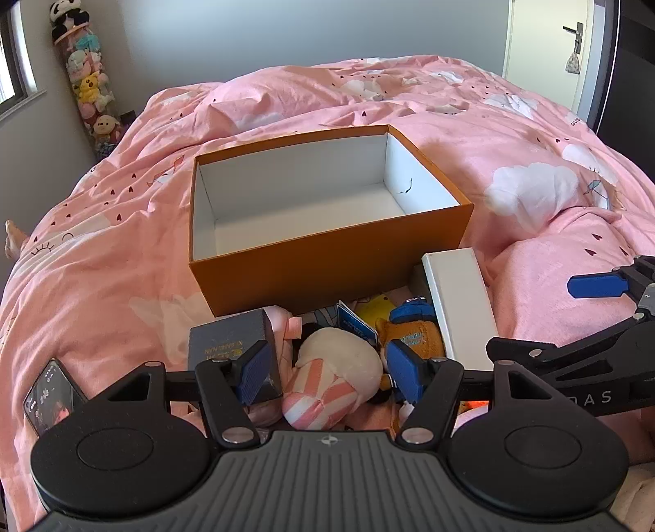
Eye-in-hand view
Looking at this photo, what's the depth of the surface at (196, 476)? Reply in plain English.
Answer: 4.7 centimetres.
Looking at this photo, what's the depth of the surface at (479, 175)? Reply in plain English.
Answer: 37.1 centimetres.
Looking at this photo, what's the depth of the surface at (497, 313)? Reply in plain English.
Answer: 29.9 centimetres.
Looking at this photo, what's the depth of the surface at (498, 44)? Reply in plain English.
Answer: 167.1 centimetres.
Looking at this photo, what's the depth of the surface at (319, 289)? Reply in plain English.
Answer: 31.6 centimetres.
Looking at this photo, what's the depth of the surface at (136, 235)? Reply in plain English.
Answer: 38.7 centimetres.
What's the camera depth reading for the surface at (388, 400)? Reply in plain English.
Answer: Looks like 27.7 centimetres.
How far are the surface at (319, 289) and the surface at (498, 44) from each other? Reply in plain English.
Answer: Around 271.3 centimetres, point to point.
